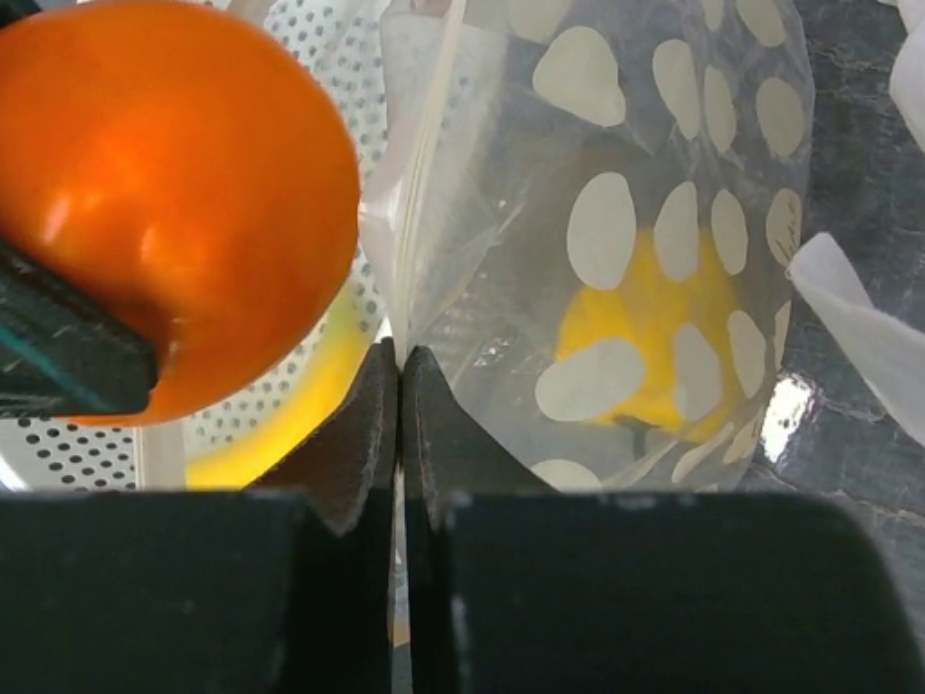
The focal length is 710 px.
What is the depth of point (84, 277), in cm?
10.7
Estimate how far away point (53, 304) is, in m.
0.103
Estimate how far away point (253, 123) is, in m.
0.115
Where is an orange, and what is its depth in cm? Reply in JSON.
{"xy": [145, 143], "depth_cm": 10.6}
